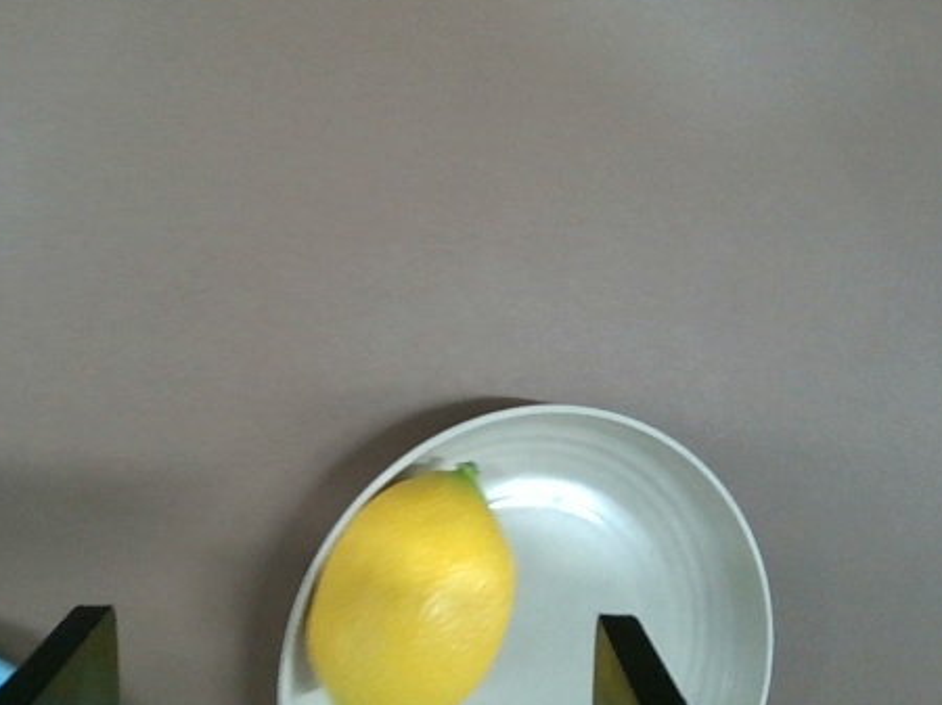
Prompt: left or right to line up w/ the lemon seen at (413, 599)? Use a full sentence.
Response: Compared with the jaws, the lemon seen at (413, 599) is off to the right.

Prompt: How far forward is the lemon seen at (413, 599), measured from the fingertips along where the gripper points? Use a full sentence.
Response: The fingertips would draw even with the lemon seen at (413, 599) after a forward move of 3.2in.

